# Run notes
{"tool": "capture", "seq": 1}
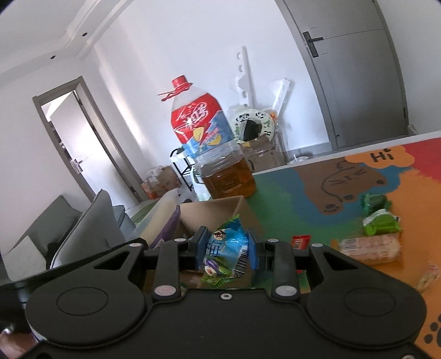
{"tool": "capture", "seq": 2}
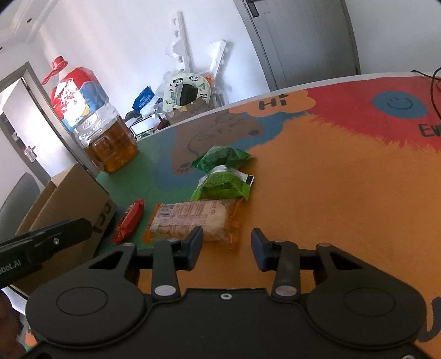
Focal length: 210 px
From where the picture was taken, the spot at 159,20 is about 1.28 m away.
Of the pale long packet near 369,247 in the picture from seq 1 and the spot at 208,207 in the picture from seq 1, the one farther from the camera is the spot at 208,207 in the picture from seq 1.
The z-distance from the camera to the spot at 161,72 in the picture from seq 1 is 1.87 m.
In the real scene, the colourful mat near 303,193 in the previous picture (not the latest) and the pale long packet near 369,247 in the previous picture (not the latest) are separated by 0.20 m, point to point.
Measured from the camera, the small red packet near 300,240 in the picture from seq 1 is 0.28 m away.
